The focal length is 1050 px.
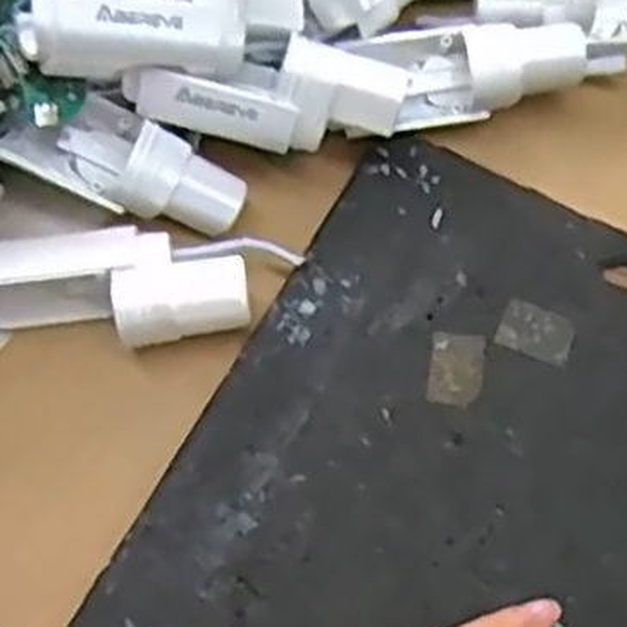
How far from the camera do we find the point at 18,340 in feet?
1.22

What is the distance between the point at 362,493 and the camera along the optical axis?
34.0 centimetres

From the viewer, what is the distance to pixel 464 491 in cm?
33.7

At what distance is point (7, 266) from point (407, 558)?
15.8 cm

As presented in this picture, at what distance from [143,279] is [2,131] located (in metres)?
0.07

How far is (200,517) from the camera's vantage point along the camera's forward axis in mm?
337

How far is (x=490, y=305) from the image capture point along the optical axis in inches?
14.23

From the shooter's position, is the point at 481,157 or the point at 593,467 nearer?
the point at 593,467

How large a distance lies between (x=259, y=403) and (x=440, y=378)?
6.1cm

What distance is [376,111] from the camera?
356mm

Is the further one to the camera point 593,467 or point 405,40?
point 405,40

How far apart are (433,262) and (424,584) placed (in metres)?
0.11

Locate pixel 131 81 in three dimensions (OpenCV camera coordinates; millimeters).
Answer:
(-60, -77, 351)

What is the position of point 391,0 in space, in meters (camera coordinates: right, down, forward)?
(0.029, -0.115, 0.385)

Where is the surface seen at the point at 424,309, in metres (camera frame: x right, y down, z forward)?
(0.038, -0.001, 0.360)

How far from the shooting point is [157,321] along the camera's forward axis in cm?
34.8

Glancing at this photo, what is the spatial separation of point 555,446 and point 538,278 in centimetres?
6.1

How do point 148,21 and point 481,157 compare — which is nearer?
point 148,21

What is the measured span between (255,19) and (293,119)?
0.04 meters

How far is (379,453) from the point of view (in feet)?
1.13

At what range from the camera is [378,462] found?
343mm
